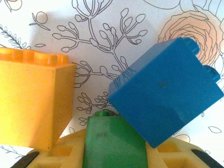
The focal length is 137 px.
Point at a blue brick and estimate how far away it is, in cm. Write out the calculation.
Position in the image: (168, 91)
Edges: (125, 119), (200, 62)
Size in the image = sqrt((200 - 125)^2 + (119 - 62)^2) = 94 px
Physical size: about 3.8 cm
Distance from the camera = focal length * physical size / size in the image = 137 * 3.8 / 94 = 5.5 cm
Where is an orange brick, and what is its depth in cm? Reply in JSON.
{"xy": [32, 102], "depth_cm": 5.7}
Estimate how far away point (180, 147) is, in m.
0.064
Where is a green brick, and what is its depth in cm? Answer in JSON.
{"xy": [115, 140], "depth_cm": 7.0}
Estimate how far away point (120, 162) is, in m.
0.065
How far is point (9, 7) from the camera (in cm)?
7.9
